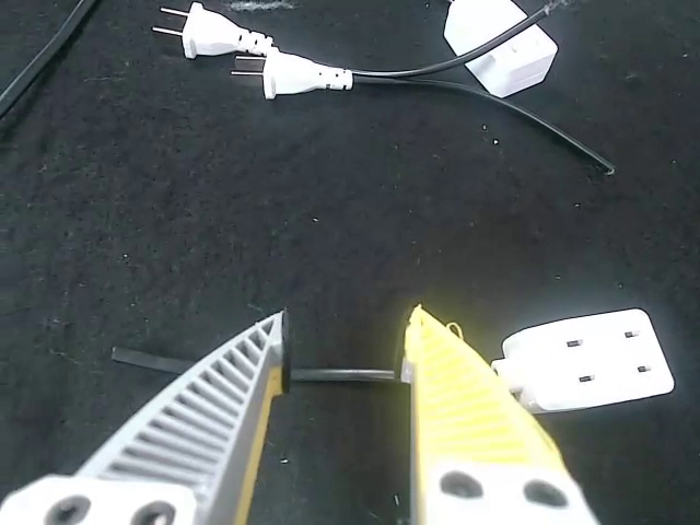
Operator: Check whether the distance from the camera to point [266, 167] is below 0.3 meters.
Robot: yes
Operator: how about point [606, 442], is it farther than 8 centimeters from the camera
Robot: yes
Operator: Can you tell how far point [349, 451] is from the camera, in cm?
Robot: 16.7 centimeters, roughly.
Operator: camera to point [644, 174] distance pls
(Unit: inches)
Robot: About 8.8 inches from the camera.
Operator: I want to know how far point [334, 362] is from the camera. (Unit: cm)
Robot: Somewhere near 17.8 centimeters.
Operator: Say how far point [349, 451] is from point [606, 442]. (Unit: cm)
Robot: It comes to 9.0 centimeters.
